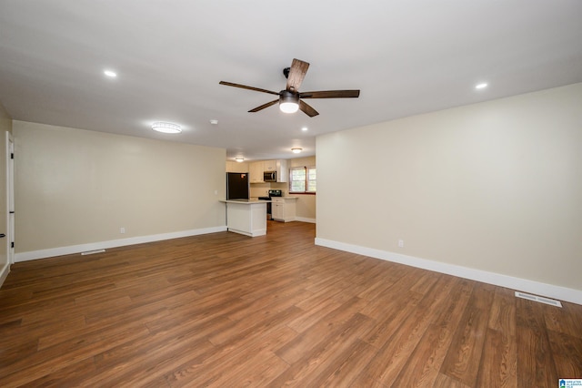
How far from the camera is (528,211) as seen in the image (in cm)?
289

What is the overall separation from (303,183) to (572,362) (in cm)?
750

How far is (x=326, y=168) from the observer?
5016 millimetres

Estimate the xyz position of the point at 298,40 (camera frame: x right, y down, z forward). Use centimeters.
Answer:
(6, -127, 184)

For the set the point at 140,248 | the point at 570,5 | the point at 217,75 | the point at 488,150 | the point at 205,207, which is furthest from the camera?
the point at 205,207

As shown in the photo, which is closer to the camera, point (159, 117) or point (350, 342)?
point (350, 342)

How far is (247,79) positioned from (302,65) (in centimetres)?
91

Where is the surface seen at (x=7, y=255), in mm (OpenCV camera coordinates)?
(-4574, 991, 3590)

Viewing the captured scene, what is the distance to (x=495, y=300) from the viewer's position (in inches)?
105

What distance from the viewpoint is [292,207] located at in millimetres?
8781

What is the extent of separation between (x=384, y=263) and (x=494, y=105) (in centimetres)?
285

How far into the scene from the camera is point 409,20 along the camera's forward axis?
163cm

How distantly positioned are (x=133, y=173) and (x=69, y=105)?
221 cm

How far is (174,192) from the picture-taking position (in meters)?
5.89

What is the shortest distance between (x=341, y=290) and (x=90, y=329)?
8.78 ft

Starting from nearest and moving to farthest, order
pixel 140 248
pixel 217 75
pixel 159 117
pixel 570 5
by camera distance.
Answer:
pixel 570 5
pixel 217 75
pixel 159 117
pixel 140 248

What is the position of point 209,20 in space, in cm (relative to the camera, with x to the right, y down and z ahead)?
(-60, -128, 164)

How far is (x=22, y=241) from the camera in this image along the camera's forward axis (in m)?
4.06

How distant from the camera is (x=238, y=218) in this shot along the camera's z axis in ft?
21.1

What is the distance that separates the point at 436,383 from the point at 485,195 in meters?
2.73

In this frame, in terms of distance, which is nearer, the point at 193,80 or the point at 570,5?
the point at 570,5

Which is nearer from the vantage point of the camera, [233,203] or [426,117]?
[426,117]

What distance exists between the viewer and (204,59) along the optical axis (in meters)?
2.13
